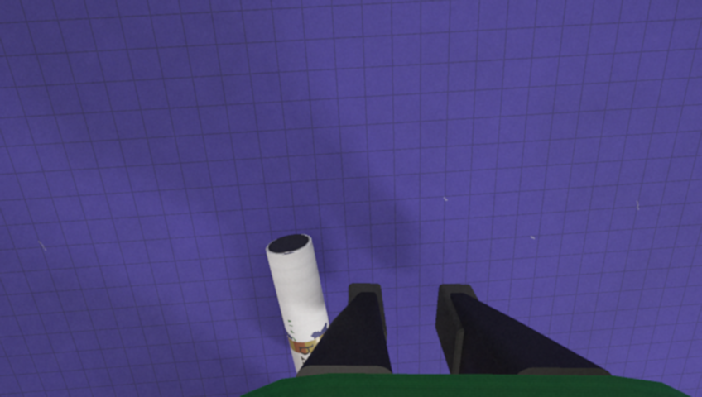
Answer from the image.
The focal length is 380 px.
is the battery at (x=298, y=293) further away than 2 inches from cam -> yes
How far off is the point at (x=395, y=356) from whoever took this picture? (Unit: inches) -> It's 5.6 inches away.
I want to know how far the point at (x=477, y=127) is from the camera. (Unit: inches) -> Its depth is about 4.6 inches.
